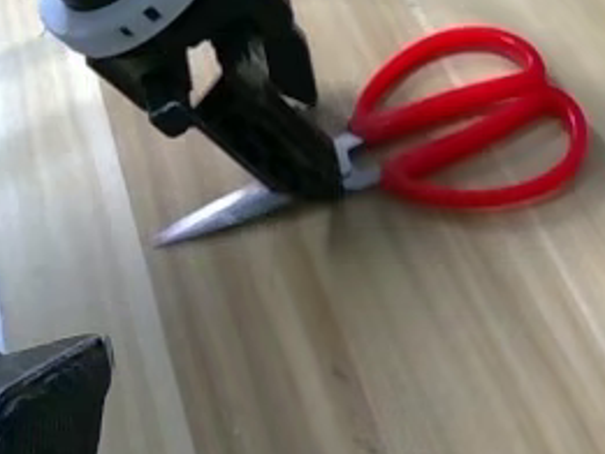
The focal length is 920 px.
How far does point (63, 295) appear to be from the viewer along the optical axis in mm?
328

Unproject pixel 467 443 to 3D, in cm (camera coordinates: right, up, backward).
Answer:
(5.1, -6.7, -27.9)

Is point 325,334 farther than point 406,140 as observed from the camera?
No

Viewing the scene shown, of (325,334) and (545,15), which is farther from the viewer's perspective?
(545,15)

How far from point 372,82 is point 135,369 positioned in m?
0.149

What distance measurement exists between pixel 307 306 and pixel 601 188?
118mm

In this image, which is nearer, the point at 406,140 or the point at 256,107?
the point at 256,107

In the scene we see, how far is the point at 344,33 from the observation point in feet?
1.296

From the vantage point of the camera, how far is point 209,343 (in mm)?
310

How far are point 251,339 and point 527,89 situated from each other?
0.485 feet

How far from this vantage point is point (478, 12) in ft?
1.300

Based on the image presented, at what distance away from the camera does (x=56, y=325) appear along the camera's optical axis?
321mm

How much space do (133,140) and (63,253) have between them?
0.057 m

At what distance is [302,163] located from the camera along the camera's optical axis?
0.325m

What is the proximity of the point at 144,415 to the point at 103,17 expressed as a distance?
124 mm

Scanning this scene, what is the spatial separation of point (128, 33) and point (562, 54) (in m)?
0.188

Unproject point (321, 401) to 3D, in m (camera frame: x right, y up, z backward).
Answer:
(0.006, -0.057, -0.293)

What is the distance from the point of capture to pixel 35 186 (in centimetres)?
36.0

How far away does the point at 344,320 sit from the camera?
12.20 inches

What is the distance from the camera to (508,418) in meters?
0.283

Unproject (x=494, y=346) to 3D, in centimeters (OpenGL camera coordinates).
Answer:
(6.4, -4.0, -29.9)
